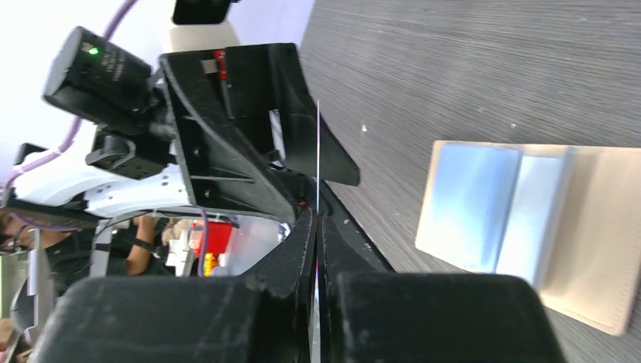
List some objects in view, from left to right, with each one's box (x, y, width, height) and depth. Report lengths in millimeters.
1. red and yellow box: [190, 222, 44, 54], 873 mm
2. beige cardboard board: [416, 141, 225, 194], 191 mm
3. blue folded cloth: [429, 144, 93, 128], 261 mm

